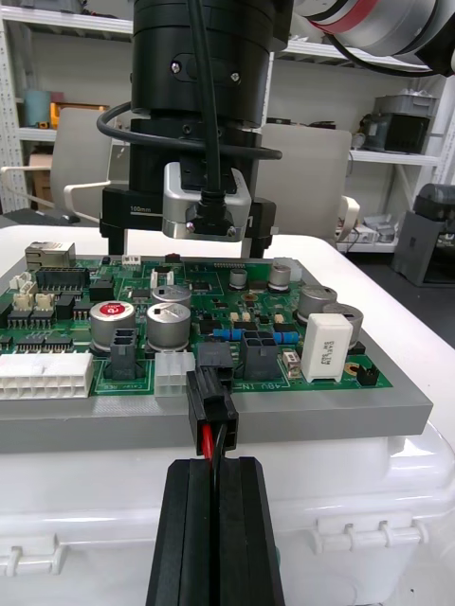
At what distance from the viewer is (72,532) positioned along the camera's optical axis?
5.39 inches

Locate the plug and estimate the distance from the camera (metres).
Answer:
(210, 402), 0.116 metres

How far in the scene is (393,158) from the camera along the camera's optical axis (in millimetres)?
2576

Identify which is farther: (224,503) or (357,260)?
(357,260)

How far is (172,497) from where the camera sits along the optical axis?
0.296 ft

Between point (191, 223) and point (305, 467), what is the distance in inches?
4.78

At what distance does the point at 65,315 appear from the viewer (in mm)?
176

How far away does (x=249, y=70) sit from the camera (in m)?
0.214

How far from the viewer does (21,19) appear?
76.02 inches

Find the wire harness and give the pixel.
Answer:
(214, 442)

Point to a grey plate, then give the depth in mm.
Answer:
[302, 417], 126 mm

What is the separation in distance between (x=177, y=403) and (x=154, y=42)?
19.6 cm

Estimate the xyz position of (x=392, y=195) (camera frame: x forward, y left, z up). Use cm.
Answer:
(301.7, -137.5, 86.8)

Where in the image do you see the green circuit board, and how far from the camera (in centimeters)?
(284,312), 19.4 centimeters

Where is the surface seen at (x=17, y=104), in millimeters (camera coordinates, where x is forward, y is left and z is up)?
(2194, 1233, 1179)

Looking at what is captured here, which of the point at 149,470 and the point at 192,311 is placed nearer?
the point at 149,470

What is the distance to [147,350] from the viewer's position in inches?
5.93

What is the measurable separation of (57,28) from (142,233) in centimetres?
201.6

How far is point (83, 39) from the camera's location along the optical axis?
2260 mm

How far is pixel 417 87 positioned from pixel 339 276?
2766 mm

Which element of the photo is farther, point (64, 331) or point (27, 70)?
point (27, 70)
